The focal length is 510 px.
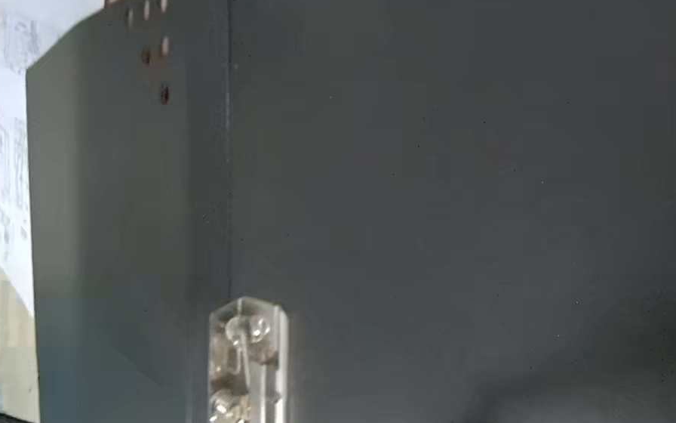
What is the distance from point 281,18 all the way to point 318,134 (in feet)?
0.121

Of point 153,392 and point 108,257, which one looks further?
point 108,257

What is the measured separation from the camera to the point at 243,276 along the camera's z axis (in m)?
0.175

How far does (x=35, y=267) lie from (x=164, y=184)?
20.3 centimetres

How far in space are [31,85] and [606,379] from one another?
1.241ft

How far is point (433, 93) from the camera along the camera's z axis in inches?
4.52

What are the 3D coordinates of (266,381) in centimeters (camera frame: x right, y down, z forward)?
(-2.2, 5.0, 15.9)

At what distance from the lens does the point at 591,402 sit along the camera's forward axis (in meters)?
0.086

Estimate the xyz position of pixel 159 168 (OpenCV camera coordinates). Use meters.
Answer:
(-0.068, -0.014, 0.218)

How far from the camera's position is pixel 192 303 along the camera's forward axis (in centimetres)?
19.7

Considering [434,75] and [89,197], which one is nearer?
[434,75]

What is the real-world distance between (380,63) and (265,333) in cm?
8.2

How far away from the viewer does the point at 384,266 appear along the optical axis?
0.410 ft

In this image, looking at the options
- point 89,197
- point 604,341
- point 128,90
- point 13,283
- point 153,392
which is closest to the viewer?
point 604,341

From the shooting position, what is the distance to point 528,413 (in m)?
0.095

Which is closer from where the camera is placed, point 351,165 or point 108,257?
point 351,165

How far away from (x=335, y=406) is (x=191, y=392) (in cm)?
8.0

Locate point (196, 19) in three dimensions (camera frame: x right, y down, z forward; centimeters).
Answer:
(-4.7, -6.1, 19.9)

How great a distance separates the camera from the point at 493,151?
0.102 m

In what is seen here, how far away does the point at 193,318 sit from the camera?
196mm

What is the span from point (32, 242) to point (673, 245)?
0.387 m

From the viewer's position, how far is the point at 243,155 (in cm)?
17.5

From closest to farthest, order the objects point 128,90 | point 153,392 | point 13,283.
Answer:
1. point 153,392
2. point 128,90
3. point 13,283
